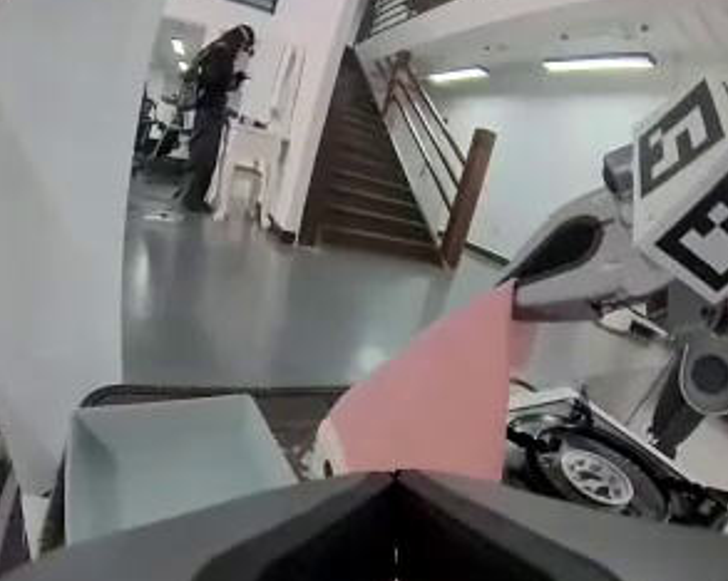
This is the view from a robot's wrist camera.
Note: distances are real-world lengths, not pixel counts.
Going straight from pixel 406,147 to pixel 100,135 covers 13.4ft.
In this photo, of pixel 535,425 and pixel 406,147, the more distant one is pixel 406,147.
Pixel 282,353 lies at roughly 4.8ft from the camera.
